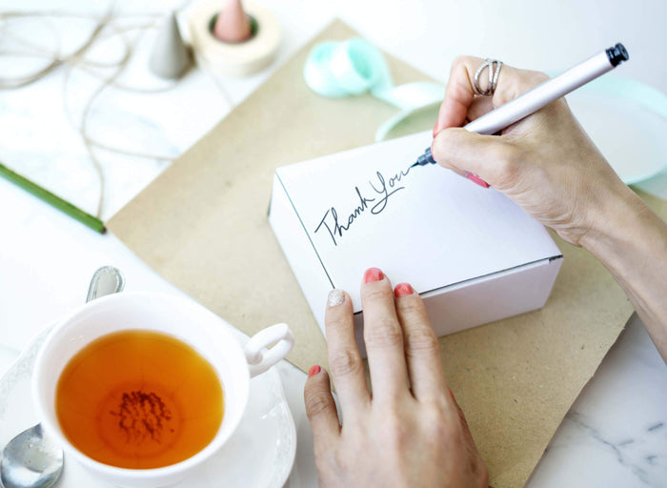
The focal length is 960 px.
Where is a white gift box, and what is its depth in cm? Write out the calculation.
Location: (409, 235)
Endpoints: (272, 195), (555, 275)
Size in the image = sqrt((555 - 272)^2 + (275 - 195)^2) = 294 px
Actual size: about 15.5 cm
Distance from the camera = focal length * actual size / size in the image = 960 * 15.5 / 294 = 50.6 cm
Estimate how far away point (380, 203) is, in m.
0.509
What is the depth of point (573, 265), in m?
0.564
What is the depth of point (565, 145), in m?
0.494
